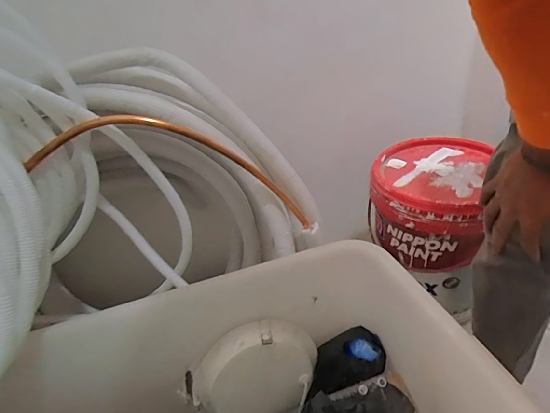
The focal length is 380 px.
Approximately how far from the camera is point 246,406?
59.3 centimetres

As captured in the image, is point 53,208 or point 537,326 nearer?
point 53,208

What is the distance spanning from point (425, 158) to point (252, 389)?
0.649 m

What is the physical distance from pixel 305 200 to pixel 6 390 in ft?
1.742

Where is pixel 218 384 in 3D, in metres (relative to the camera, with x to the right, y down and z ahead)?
(-0.085, 0.266, 0.568)

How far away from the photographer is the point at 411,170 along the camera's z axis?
0.875 metres

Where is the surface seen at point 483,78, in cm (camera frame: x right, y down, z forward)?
(61.0, -37.3, 111.2)

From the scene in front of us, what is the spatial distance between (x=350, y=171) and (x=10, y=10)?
860mm

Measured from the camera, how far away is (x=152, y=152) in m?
0.705

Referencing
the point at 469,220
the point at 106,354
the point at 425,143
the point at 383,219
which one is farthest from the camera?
the point at 425,143

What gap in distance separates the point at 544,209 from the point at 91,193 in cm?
62.2

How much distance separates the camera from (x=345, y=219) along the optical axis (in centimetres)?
112.3

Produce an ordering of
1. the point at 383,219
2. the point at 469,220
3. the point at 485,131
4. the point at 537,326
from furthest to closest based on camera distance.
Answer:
the point at 485,131 → the point at 383,219 → the point at 469,220 → the point at 537,326

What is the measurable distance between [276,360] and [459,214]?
1.455 feet

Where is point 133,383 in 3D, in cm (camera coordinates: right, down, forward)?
(-22.2, 27.7, 59.6)

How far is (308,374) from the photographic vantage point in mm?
609

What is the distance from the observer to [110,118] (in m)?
0.535

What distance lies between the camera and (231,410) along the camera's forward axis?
1.930 ft

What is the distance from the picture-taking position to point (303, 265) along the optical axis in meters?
0.612

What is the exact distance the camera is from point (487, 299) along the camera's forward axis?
0.638 meters

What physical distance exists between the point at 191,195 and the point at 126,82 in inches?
10.98

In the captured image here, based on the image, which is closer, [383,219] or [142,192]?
[142,192]

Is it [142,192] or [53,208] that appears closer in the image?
[53,208]
